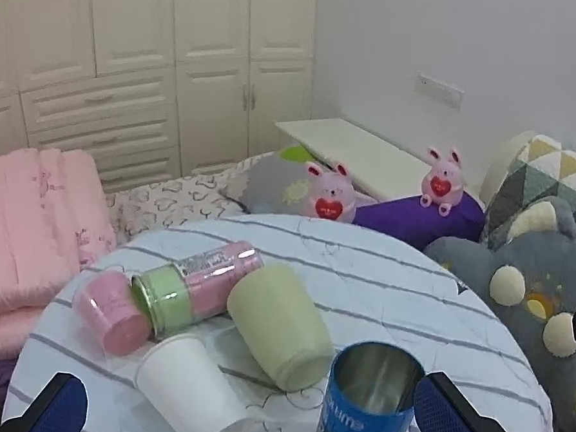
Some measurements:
Would a gripper entering from the right border of the photo reach the grey plush toy sooner than one entering from the left border? -> Yes
Which direction, left or right, is a sideways-moving arm going if it passes over the grey plush toy before the green cup at (280,327)? -> Left
If the arm carries something sideways from the white cup at (191,397) to the green cup at (280,327), which direction does it move across the picture, right or left? -> Right
Would an on-camera flash light the grey plush toy more strongly than the pink cup at (111,311)? -> No
